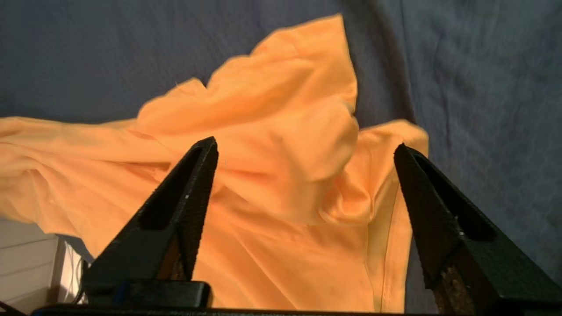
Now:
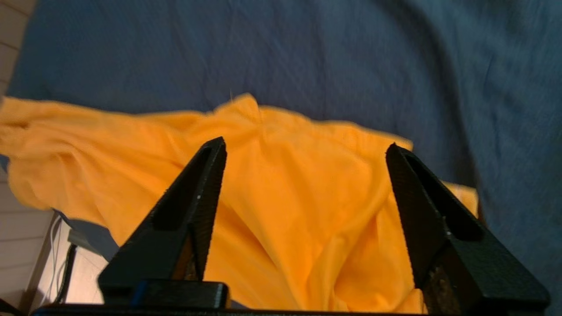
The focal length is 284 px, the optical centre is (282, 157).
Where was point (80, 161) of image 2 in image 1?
[45, 176]
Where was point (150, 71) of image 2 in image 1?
[102, 76]
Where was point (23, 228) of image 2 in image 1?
[34, 231]
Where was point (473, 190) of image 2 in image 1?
hidden
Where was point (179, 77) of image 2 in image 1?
[130, 81]
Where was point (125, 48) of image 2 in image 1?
[76, 53]
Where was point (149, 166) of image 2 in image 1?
[111, 177]
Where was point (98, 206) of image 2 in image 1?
[70, 220]
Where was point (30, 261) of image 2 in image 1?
[47, 261]
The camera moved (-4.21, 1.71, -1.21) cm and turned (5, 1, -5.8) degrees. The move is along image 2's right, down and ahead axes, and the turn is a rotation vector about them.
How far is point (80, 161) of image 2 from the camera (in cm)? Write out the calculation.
In image 1: (45, 176)
Lens distortion: small
Corrected for the turn = (45, 176) rotated by (-5, -1, 5.8) degrees = (33, 177)
Shift in x = 33 - 80 = -47 px
Pixels from centre = 33 - 282 = -249 px
Depth = (focal length * move right - pixels from centre * move ahead) / shift = (284 * (-4.21) - (-249) * (-1.21)) / (-47) = (-1195.64 - 301.29) / (-47) = -1496.93 / (-47) = 31.8 cm
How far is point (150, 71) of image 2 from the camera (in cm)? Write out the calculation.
In image 1: (102, 76)
Lens distortion: small
Corrected for the turn = (102, 76) rotated by (-5, -1, 5.8) degrees = (107, 84)
Shift in x = 107 - 150 = -43 px
Pixels from centre = 107 - 282 = -175 px
Depth = (focal length * move right - pixels from centre * move ahead) / shift = (284 * (-4.21) - (-175) * (-1.21)) / (-43) = (-1195.64 - 211.75) / (-43) = -1407.39 / (-43) = 32.7 cm
